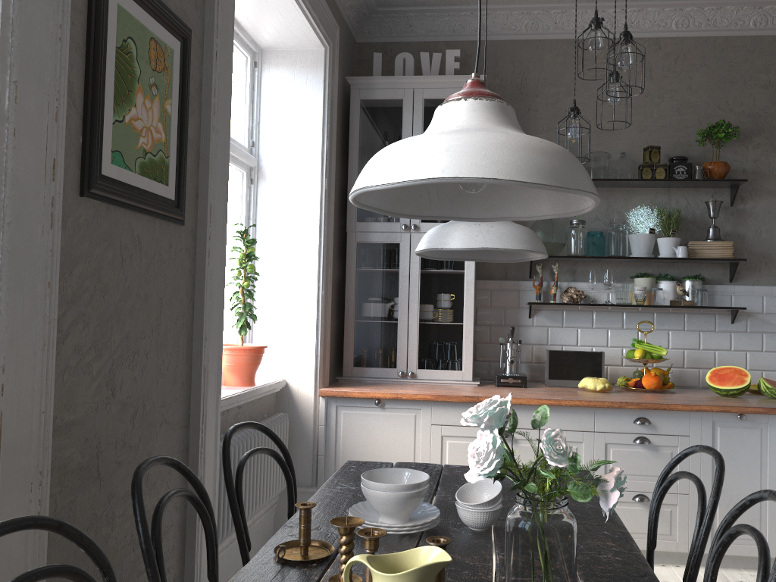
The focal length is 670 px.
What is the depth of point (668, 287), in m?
4.221
